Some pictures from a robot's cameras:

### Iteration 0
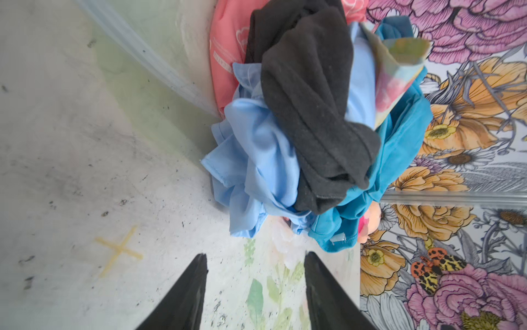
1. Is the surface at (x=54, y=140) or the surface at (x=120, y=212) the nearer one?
The surface at (x=54, y=140) is closer to the camera.
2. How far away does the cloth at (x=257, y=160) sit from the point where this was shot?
Somewhere near 4.3 in.
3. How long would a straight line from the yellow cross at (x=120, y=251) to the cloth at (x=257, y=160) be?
Close to 4.4 in.

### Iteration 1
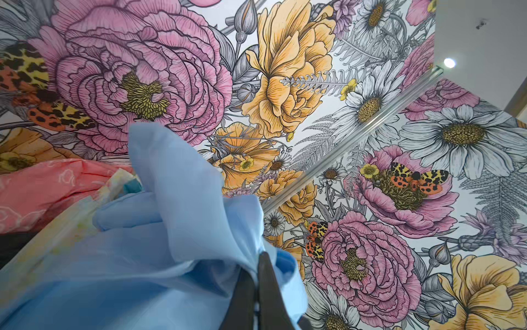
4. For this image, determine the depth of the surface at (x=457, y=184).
Maybe 23.0 in.
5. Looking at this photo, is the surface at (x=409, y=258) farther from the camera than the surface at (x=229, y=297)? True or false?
true

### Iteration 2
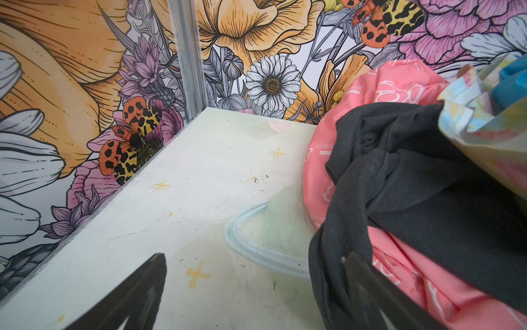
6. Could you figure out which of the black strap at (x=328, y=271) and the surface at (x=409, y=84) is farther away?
Looks like the surface at (x=409, y=84).
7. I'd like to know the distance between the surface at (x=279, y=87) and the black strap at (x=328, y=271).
Just about 15.0 in.
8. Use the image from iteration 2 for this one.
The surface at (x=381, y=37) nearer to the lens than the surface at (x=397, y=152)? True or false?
false
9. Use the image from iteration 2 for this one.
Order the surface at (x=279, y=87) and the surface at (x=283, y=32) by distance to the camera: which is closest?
The surface at (x=283, y=32).
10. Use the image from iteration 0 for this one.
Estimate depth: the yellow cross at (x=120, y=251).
Close to 5.0 in.
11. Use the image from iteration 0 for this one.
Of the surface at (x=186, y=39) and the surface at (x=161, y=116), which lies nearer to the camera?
The surface at (x=161, y=116) is nearer.
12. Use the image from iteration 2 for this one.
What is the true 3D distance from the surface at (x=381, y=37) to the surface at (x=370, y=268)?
approx 15.8 in
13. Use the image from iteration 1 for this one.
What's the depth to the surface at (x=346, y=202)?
About 30.3 in from the camera.
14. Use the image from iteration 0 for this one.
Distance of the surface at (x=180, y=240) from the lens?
Depth: 6.3 in.
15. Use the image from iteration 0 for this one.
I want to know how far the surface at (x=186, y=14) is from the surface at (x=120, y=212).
Looks like 7.1 in.
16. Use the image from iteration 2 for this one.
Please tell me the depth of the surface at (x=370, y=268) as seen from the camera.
3.1 in or so.
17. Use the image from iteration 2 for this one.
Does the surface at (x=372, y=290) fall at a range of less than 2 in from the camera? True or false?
false
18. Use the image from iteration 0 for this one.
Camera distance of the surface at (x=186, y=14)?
The surface at (x=186, y=14) sits about 7.3 in away.
